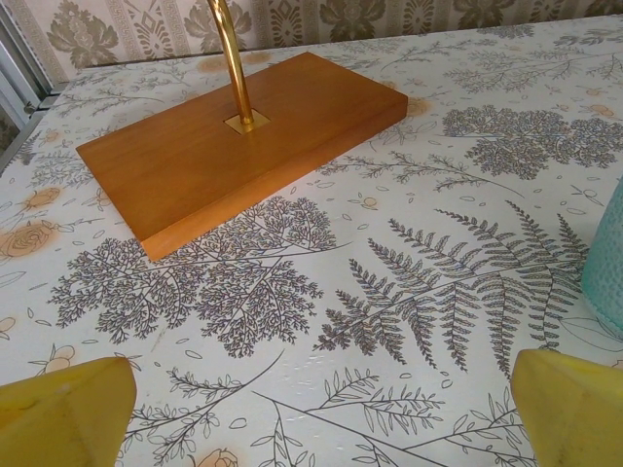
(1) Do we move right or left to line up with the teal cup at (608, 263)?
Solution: Should be right.
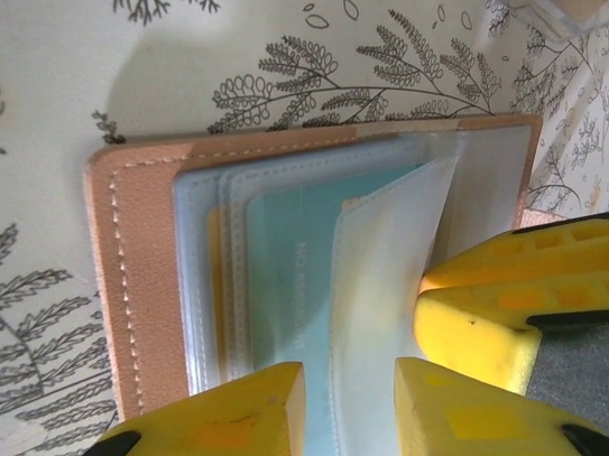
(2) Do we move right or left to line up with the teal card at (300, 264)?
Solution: Should be left.
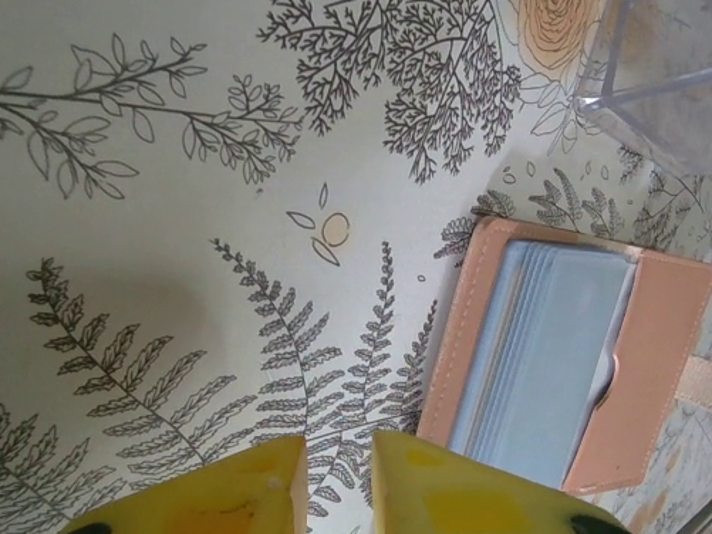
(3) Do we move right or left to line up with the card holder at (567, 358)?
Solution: Should be right.
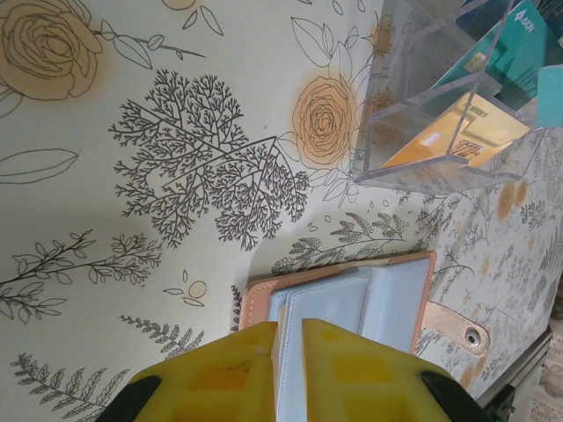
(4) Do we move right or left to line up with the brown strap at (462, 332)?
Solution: Should be right.
